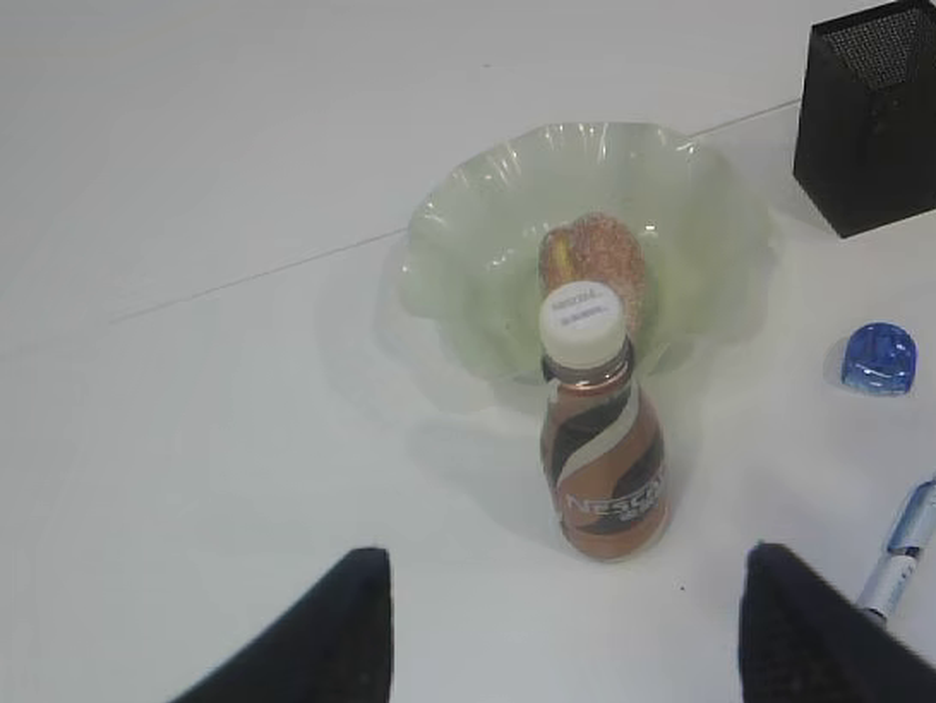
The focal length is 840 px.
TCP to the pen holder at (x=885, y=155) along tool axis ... 40.2 centimetres
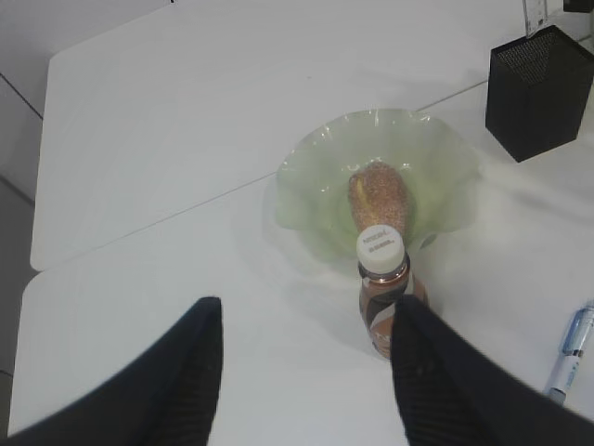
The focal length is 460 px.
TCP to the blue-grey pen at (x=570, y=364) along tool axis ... 20.4 centimetres
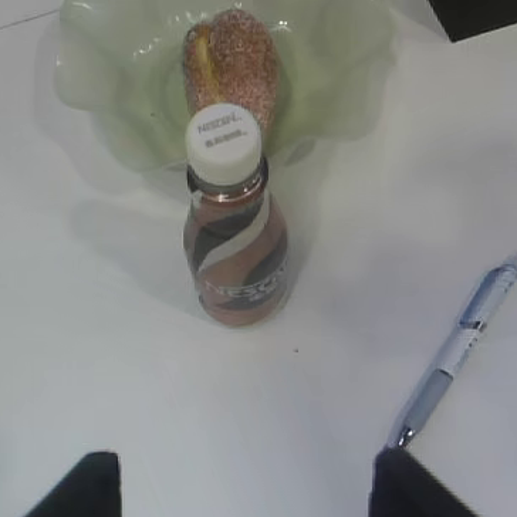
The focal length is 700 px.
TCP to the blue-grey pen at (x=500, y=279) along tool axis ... 30.8 centimetres
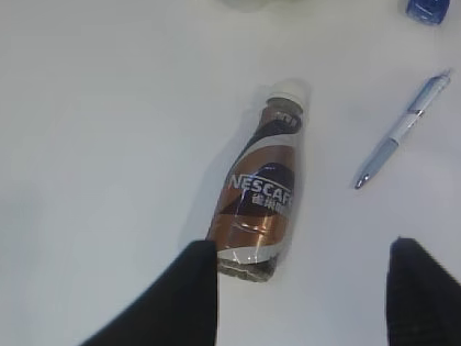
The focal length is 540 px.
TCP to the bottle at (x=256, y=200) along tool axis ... 25.9 centimetres
